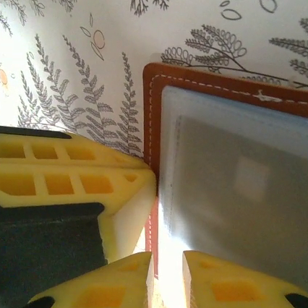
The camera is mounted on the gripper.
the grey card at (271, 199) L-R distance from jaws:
Right by 1.1 in
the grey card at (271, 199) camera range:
2.9 in
